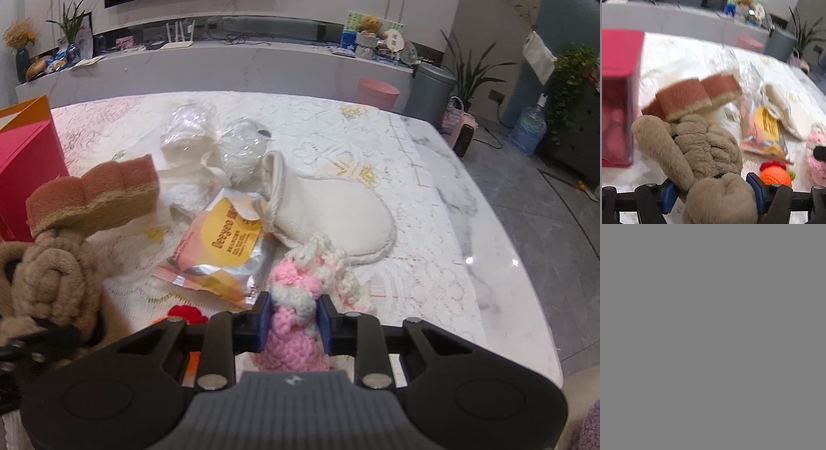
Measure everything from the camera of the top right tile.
> From where this photo was taken, how far away is the point at (631, 171)? A rough figure will do. Reply in plain English.
Close to 0.2 meters.
> From where this photo was taken, how far away is the point at (625, 178)? A rough figure will do. Reply in plain English.
Close to 0.2 meters.
> From where this photo was taken, how far away is the point at (823, 37)? A rough figure will do. Reply in plain English.
Close to 2.1 meters.
